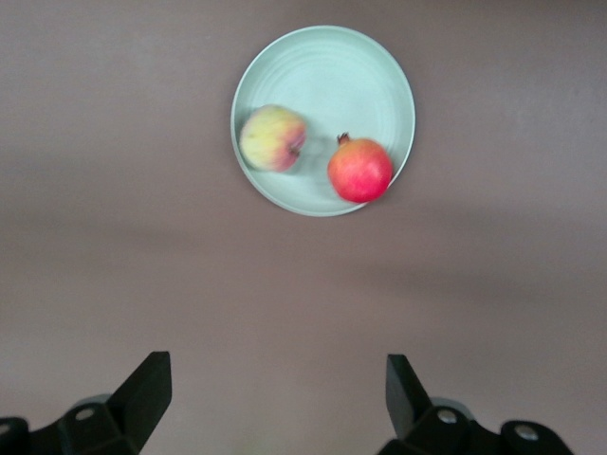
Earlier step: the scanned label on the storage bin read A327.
[request] Give the 3D distance separating the green plate located at (331, 76) and the spot at pixel (312, 60). In inches, please. Round it. Just the number.
[reply] 1
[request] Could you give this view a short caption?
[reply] Two fruits on a pastel plate
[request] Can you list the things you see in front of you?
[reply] Plate, peach, pomegranate, gripper fingers
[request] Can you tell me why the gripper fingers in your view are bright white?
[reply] They aren't white; the gripper fingers I see are black.
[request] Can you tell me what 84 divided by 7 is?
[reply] 12
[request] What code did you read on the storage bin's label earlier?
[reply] A327
